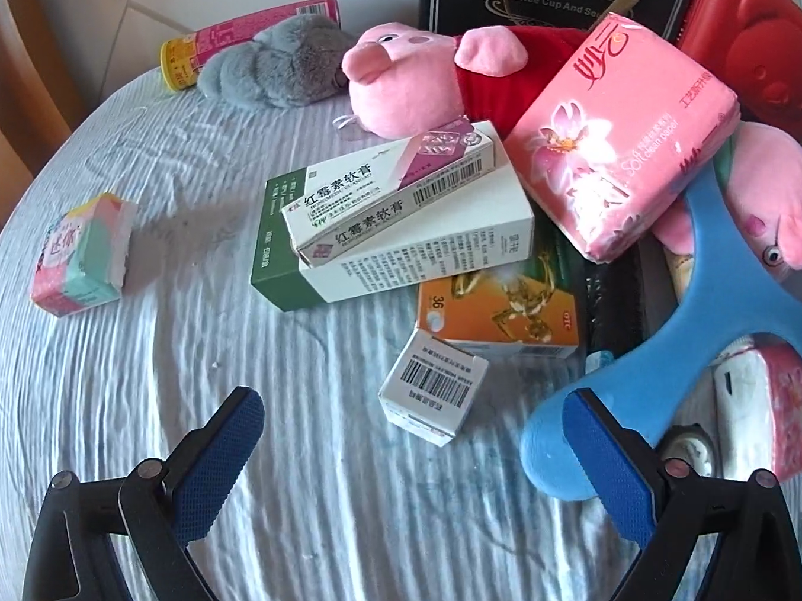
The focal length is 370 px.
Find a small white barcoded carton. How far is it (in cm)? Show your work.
Location: (433, 391)
Edges: (392, 368), (471, 408)
Size in the image = sqrt((471 - 392)^2 + (408 - 368)^2) = 89 px
Real size ≈ 3.0 cm
Depth = focal length * real size / size in the image = 370 * 3.0 / 89 = 12.5 cm
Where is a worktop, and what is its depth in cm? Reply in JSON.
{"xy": [183, 353], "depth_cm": 18.4}
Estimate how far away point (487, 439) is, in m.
0.169
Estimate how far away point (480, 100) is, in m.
0.220
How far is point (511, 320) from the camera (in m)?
0.179
